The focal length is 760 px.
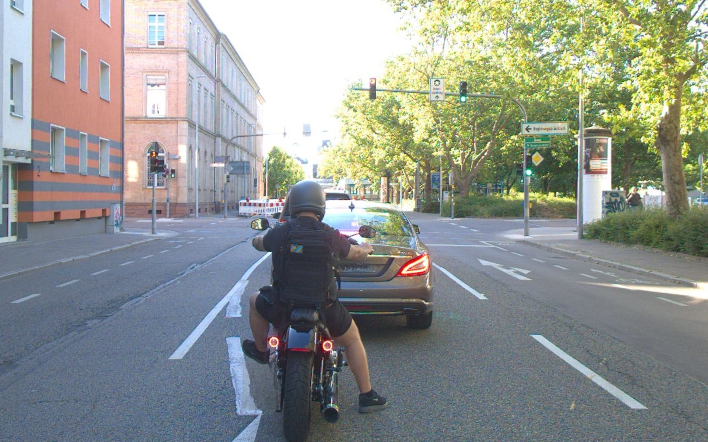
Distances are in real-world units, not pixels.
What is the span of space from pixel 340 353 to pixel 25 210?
1947 centimetres

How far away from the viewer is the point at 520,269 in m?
16.7

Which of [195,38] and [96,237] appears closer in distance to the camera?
[96,237]

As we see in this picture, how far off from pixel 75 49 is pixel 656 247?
19.0 m

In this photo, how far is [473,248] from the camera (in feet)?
75.3

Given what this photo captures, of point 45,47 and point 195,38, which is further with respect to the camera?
point 195,38

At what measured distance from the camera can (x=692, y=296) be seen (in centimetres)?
1255

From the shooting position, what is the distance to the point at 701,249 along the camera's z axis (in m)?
18.5

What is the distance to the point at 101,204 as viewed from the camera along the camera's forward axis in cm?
2813

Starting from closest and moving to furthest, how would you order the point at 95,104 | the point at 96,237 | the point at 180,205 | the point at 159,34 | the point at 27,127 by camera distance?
the point at 27,127
the point at 96,237
the point at 95,104
the point at 180,205
the point at 159,34

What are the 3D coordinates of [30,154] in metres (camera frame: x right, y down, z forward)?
(-8.60, -1.67, 20.13)

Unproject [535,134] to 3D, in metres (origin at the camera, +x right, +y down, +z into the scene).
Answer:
(7.24, -3.30, 30.64)

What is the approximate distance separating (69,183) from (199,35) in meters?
30.6

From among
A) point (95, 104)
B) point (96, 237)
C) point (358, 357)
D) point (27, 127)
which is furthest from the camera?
point (95, 104)

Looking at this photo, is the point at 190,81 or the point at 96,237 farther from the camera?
the point at 190,81

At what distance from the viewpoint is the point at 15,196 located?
21460 millimetres

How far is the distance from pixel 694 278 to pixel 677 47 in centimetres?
663

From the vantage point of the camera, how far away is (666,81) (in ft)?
62.0

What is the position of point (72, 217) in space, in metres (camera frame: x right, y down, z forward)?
(-9.25, -0.12, 24.99)

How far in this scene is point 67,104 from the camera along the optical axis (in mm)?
24394

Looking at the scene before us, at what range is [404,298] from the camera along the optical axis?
26.0 feet

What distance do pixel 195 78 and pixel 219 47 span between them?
1016 centimetres

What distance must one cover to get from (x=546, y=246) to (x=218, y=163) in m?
39.8
